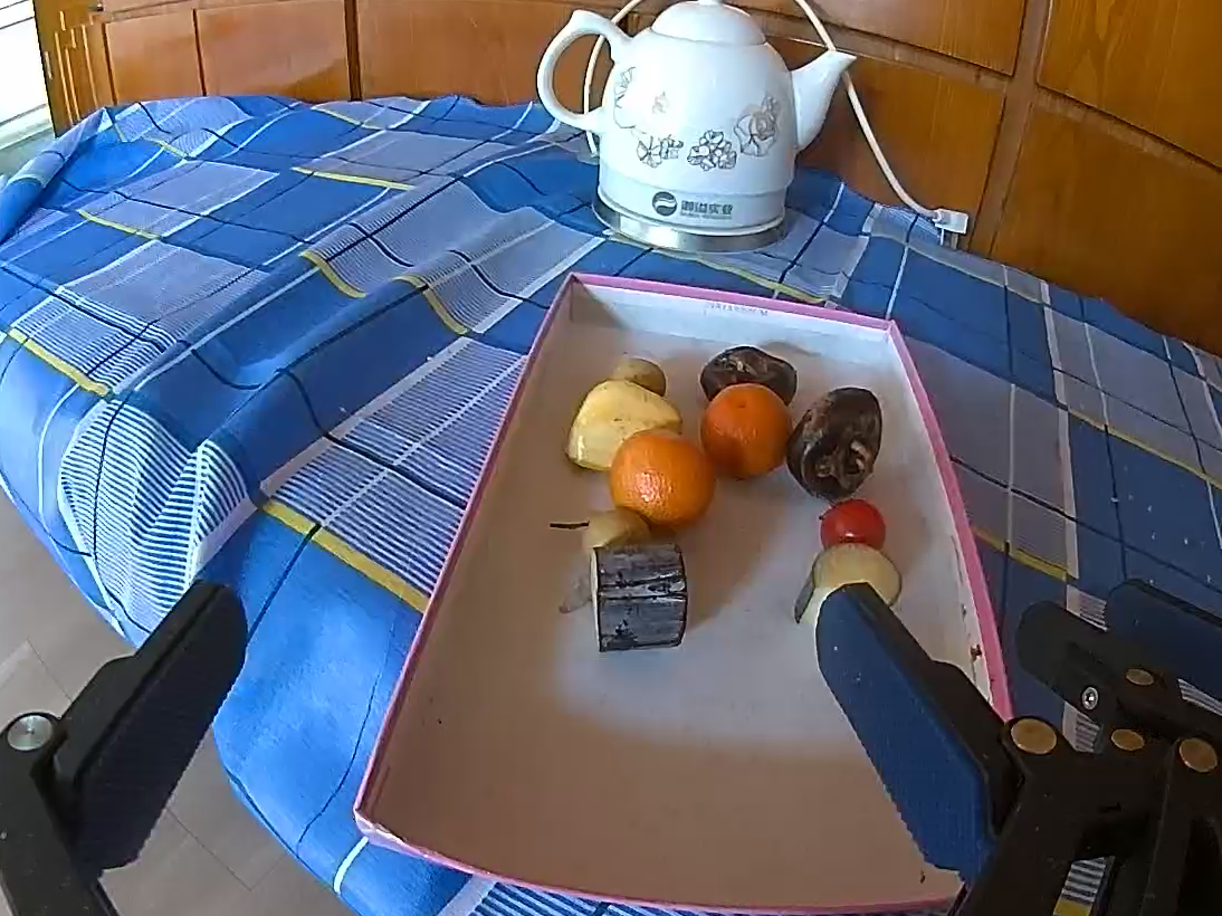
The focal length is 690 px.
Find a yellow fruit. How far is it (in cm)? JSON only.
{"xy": [619, 408], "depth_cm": 27.9}
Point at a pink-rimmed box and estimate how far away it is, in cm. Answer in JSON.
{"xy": [705, 776], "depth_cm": 17.9}
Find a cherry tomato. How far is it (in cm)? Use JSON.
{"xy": [848, 519], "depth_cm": 23.6}
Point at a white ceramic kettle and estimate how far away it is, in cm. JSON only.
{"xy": [699, 121], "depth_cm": 42.0}
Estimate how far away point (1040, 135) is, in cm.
44.6
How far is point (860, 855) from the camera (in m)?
0.15
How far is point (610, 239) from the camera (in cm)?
48.1
